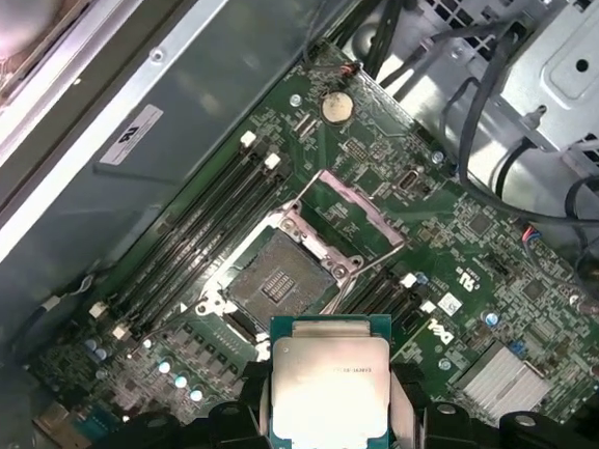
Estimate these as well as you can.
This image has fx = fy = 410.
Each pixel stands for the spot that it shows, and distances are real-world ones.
Between the spot at pixel [257, 276] and the spot at pixel [287, 348], the distance is 13.6 centimetres.
The spot at pixel [590, 178] appears at a camera distance of 26.5 centimetres.
The direct distance between the spot at pixel [271, 274] and the spot at pixel [415, 172] works out to 11.5 centimetres.
The spot at pixel [415, 172] lies at roughly 26.0 centimetres from the camera.
A string stretched from the spot at pixel [590, 178] to the spot at pixel [467, 271] would measure 10.1 centimetres.
The camera sees the spot at pixel [287, 348] at a depth of 14.4 centimetres.
